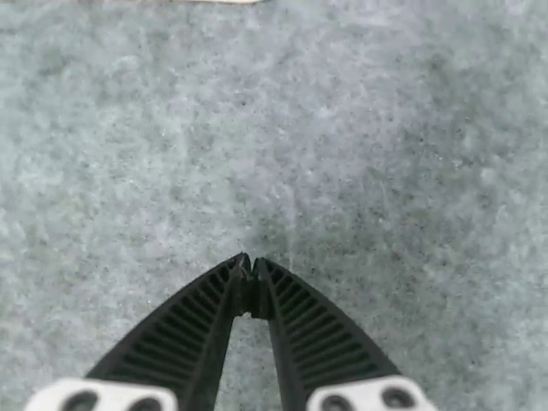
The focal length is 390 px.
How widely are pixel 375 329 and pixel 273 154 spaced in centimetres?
7.2

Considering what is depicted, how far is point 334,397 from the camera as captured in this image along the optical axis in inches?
2.92

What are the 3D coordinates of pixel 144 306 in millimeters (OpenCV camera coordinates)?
(-44, 38, 138)

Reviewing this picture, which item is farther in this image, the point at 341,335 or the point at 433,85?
the point at 433,85

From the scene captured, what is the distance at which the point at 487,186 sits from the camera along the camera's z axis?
0.457 feet

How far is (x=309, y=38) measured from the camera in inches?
5.69

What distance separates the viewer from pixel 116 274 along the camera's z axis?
0.139 m

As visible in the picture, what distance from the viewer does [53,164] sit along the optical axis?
14.2cm

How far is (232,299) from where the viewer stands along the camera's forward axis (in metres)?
0.113

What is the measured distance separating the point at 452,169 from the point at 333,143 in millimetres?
43

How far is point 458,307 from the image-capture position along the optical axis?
0.137 meters

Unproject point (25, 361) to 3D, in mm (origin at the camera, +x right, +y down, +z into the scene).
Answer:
(-86, 57, 138)

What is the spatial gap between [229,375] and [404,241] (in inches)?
3.06

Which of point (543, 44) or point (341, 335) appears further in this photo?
point (543, 44)

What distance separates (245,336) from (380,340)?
4.7 centimetres

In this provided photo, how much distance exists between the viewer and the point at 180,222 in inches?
5.53

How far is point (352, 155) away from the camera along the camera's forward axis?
141mm

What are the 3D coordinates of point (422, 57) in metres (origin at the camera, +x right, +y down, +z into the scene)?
(0.056, -0.052, 0.143)

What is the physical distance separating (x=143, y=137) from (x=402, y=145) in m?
0.094

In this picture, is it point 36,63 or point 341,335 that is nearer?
point 341,335

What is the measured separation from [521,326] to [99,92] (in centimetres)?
17.3
